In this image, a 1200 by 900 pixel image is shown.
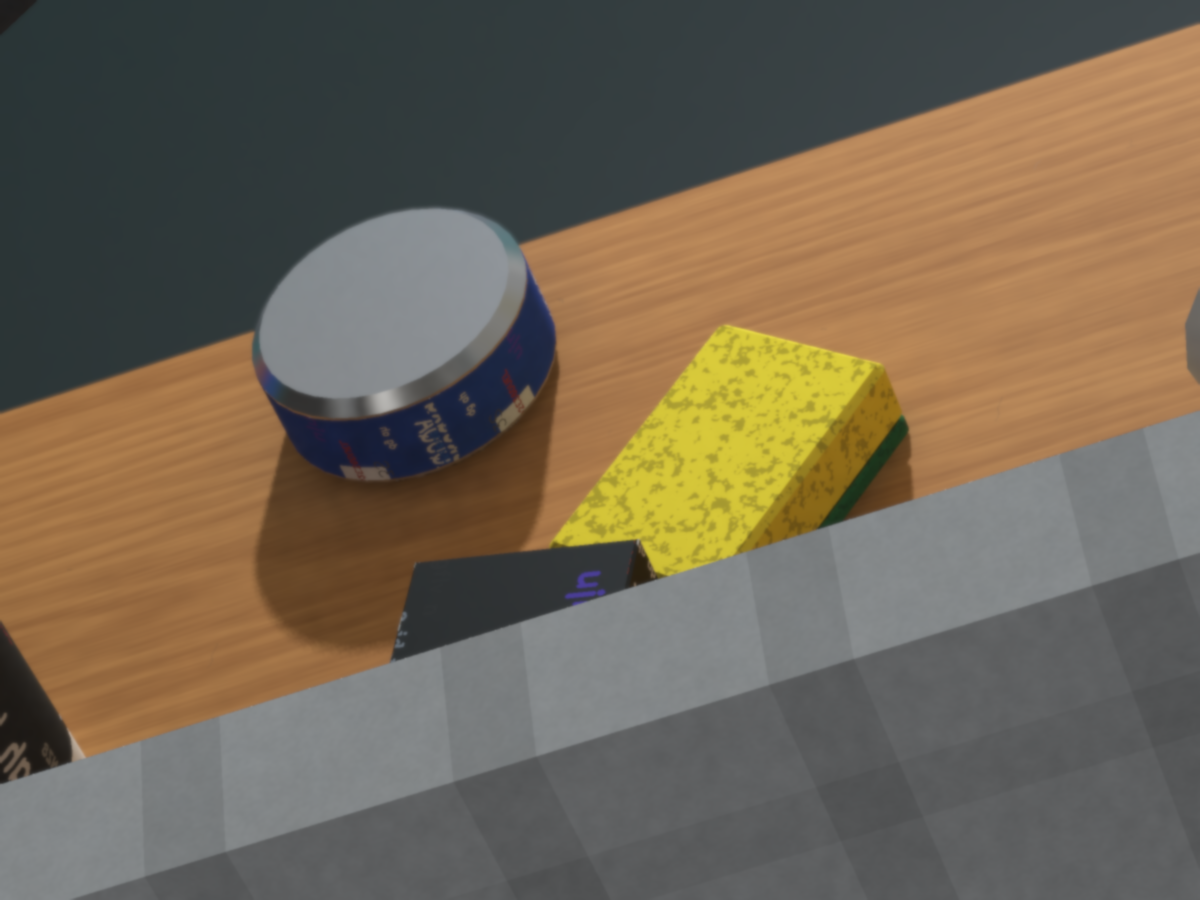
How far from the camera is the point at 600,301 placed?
134.6 centimetres

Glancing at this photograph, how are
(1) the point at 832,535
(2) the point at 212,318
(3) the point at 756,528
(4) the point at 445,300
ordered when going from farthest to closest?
(2) the point at 212,318, (4) the point at 445,300, (3) the point at 756,528, (1) the point at 832,535

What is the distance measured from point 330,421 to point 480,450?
0.045 m

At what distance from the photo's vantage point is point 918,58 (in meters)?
2.570

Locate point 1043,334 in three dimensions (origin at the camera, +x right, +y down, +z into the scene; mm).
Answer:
(124, -32, 1274)

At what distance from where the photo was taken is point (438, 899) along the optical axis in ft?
1.603

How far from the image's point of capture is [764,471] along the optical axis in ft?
4.044

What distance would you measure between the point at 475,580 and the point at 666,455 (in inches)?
3.78

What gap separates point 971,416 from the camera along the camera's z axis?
4.137ft

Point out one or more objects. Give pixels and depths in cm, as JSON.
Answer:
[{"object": "sponge", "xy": [745, 453], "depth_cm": 124.0}]

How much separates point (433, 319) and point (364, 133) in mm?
1391

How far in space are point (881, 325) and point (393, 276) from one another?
0.144 m

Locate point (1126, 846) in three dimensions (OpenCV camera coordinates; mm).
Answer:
(57, 43, 493)

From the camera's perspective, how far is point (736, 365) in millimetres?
1266

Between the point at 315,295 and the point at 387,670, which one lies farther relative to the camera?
the point at 315,295

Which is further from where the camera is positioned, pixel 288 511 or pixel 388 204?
pixel 388 204

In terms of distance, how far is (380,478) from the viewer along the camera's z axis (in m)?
1.315

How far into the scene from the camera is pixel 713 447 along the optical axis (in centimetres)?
124.6
